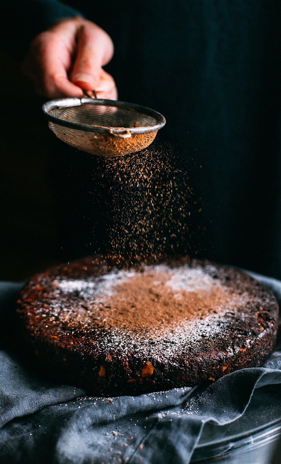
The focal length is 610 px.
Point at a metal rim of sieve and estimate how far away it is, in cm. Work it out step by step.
Pixel: (102, 128)
Edges: (42, 109), (165, 123)
Span in pixels = √((165 - 42)² + (123 - 109)²) = 124 px
Actual span ≈ 9.7 cm
Distance from the camera = focal length · actual span / span in pixels = 610 · 9.7 / 124 = 47.7 cm
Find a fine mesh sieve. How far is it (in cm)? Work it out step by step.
Pixel: (103, 125)
Edges: (48, 118), (156, 131)
Span in pixels = √((156 - 48)² + (131 - 118)²) = 109 px
Actual span ≈ 8.9 cm
Distance from the camera = focal length · actual span / span in pixels = 610 · 8.9 / 109 = 49.8 cm
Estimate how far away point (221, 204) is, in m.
0.632
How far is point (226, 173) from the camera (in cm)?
62.1
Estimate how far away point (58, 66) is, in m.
0.512
